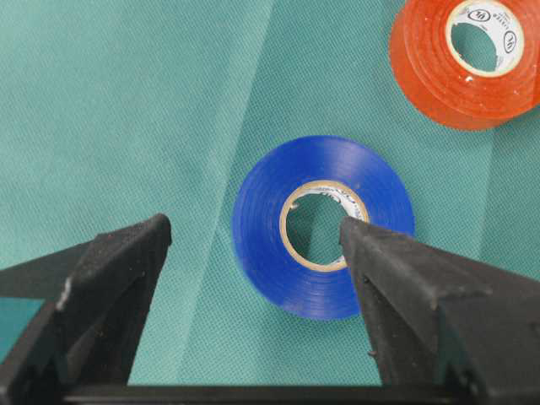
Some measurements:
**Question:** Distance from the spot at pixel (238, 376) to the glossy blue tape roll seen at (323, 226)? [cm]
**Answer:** approximately 7.3 cm

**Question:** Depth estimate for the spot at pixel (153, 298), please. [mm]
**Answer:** approximately 227 mm

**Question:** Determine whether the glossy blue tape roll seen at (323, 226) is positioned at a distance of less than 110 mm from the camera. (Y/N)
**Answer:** N

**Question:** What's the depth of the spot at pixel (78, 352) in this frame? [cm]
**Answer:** approximately 11.8 cm

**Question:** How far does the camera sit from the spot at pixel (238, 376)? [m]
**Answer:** approximately 0.225 m

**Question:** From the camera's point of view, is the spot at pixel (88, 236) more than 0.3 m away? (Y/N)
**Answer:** N

